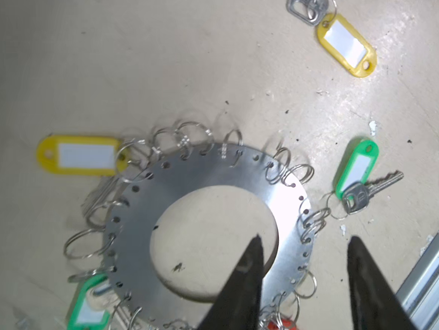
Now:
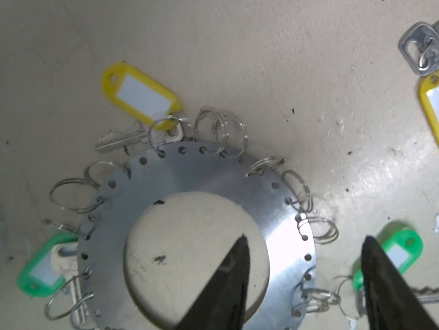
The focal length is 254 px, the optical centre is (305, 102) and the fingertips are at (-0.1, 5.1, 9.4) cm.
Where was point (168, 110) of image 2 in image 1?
[114, 155]
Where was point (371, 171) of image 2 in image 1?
[309, 116]
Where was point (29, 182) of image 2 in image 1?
[29, 275]
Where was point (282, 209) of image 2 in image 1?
[268, 173]
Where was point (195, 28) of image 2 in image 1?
[105, 75]
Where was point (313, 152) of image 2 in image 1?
[258, 126]
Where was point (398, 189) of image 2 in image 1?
[334, 120]
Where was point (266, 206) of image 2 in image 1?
[255, 176]
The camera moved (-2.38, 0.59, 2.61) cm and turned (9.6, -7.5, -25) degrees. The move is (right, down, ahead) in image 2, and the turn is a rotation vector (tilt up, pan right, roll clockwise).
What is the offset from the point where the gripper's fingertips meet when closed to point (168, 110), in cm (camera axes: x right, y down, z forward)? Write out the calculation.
Match in image 1: (114, 155)
Lens distortion: small, but non-square pixels can throw off triangulation
Depth ~ 14.3 cm
Right of the camera = (x - centre x) * depth / focal length = (168 - 305) * 14.3 / 254 = -7.7 cm
Down from the camera = (y - centre y) * depth / focal length = (110 - 102) * 14.3 / 254 = 0.5 cm
Offset = (right, down, depth) - fingertips = (-7.7, 0.5, 14.3) - (-0.1, 5.1, 9.4) = (-7.6, -4.6, 4.9) cm
Is that point where the fingertips would close? no
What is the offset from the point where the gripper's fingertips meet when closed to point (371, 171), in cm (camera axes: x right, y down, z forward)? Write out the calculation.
Match in image 1: (309, 116)
Lens distortion: small
With the camera's turn undone = (309, 116) rotated by (-9.6, 7.5, 25) degrees = (326, 166)
Parallax in x = 326 - 371 = -45 px
Pixels from centre = 326 - 305 = 21 px
Depth = (focal length * move right - pixels from centre * move ahead) / parallax = (254 * (-2.38) - 21 * 2.61) / (-45) = (-604.52 - 54.81) / (-45) = -659.33 / (-45) = 14.7 cm
Right of the camera ~ 3.9 cm
Down from the camera ~ 3.7 cm
Offset = (right, down, depth) - fingertips = (3.9, 3.7, 14.7) - (-0.1, 5.1, 9.4) = (4.0, -1.4, 5.3) cm
Is that point where the fingertips would close? no
